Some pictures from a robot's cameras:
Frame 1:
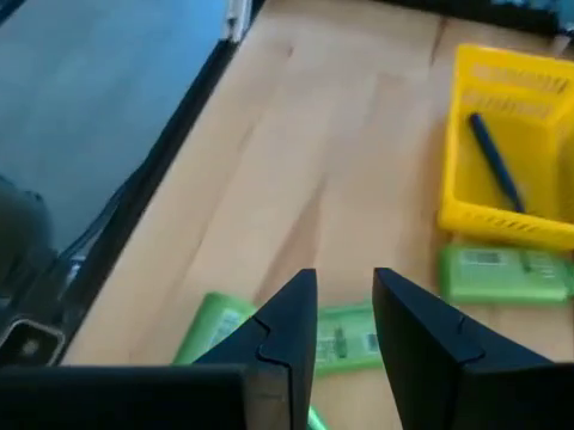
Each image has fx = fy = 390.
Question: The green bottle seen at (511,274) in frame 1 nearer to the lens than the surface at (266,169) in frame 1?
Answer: Yes

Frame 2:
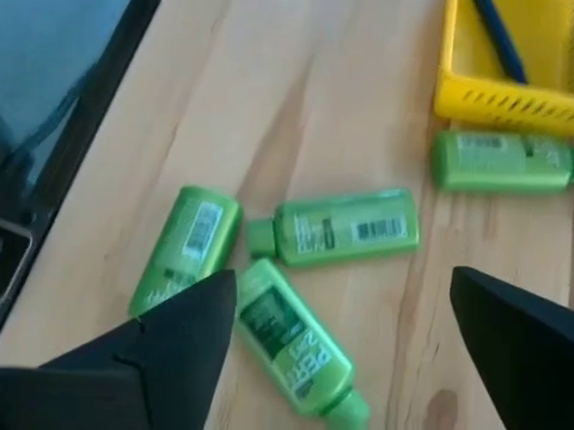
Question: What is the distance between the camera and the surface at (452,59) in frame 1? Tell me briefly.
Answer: Looks like 0.369 metres.

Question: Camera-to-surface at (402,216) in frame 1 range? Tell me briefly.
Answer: Somewhere near 0.289 metres.

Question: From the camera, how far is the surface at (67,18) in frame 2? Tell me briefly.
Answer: Maybe 0.293 metres.

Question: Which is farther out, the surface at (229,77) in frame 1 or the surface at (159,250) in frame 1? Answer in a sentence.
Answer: It would be the surface at (229,77) in frame 1.

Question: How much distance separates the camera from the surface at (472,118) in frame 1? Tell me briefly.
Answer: Somewhere near 0.321 metres.

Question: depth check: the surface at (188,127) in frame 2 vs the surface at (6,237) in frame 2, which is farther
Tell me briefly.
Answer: The surface at (188,127) in frame 2, I'd say.

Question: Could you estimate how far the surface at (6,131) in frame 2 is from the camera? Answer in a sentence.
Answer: I'd say 0.253 metres.

